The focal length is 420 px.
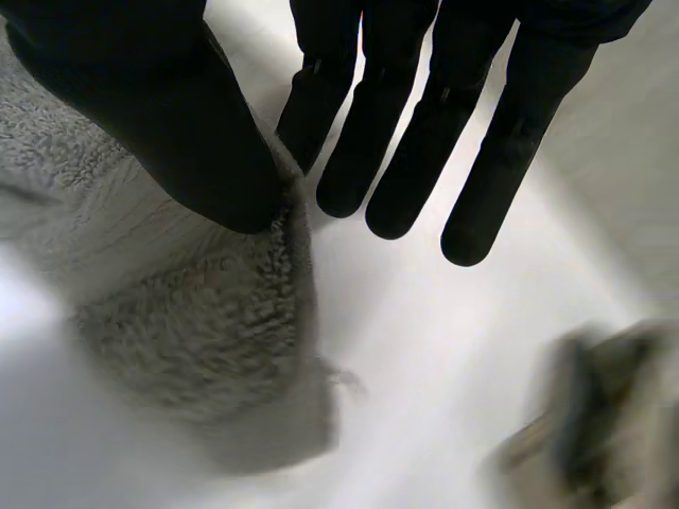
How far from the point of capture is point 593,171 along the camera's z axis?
0.54 meters

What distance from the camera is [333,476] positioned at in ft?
0.69

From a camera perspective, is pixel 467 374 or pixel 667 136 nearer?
pixel 467 374

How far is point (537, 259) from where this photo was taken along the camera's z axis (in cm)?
48.6

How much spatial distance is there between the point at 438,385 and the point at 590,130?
0.43 metres

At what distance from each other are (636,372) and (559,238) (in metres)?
0.32

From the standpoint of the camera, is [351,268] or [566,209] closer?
[351,268]

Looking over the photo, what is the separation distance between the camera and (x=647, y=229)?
525 mm

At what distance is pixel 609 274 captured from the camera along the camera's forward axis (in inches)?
22.29

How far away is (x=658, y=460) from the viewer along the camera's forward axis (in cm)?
26.0

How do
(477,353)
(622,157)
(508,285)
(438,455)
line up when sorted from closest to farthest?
(438,455) < (477,353) < (508,285) < (622,157)

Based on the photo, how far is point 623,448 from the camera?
0.799ft

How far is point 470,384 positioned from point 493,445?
0.138 feet

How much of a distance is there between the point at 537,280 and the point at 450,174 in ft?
0.50

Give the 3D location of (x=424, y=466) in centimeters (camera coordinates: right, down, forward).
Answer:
(5.2, 12.6, 24.2)

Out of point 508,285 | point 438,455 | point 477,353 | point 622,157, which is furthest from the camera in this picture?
point 622,157

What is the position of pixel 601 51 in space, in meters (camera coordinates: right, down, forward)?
(0.321, -0.242, 0.501)

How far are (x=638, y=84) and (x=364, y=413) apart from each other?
0.51 metres

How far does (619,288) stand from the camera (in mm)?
565

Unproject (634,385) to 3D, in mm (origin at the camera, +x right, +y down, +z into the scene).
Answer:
(200, 90, 277)

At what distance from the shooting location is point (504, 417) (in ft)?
1.00

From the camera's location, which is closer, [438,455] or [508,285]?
[438,455]

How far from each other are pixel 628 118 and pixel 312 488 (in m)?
0.55
